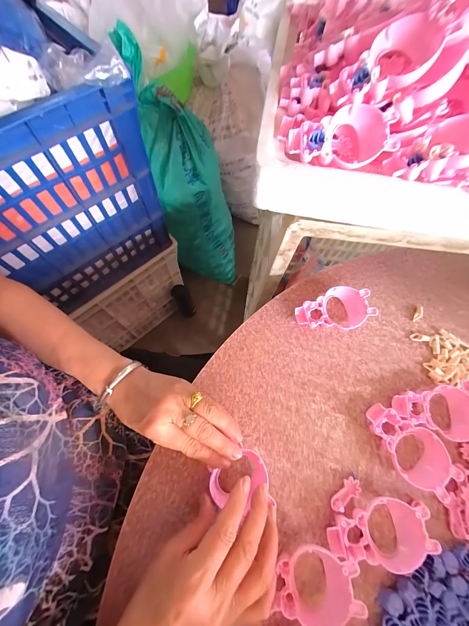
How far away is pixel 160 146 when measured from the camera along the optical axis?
0.65 m

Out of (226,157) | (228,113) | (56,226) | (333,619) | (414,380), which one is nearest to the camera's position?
(333,619)

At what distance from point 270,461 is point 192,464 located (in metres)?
0.09

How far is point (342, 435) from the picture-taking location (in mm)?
300

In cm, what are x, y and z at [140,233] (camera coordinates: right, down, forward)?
(-24.9, -21.0, 66.0)

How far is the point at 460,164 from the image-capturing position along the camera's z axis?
0.772ft

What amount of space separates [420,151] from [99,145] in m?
0.48

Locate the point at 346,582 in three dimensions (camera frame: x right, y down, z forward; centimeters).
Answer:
(10.4, 25.0, 23.1)

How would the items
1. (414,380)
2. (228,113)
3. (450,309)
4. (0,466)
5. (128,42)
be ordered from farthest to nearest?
(228,113)
(128,42)
(450,309)
(414,380)
(0,466)

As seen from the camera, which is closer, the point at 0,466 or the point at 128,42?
the point at 0,466

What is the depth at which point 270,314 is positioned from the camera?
348mm

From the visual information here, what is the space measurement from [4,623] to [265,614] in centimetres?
18.5

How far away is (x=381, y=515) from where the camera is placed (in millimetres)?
276

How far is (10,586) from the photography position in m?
0.17

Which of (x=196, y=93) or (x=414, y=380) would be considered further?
(x=196, y=93)

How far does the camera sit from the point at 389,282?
14.79 inches

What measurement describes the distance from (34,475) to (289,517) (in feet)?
0.81

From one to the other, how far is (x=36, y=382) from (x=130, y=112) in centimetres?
45.2

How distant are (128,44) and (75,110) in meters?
0.34

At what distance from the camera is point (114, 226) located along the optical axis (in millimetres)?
580

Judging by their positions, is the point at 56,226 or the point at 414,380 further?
the point at 56,226

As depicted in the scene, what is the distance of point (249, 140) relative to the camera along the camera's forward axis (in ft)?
2.79

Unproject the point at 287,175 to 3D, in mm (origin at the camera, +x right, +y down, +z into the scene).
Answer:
(54, -140, 254)
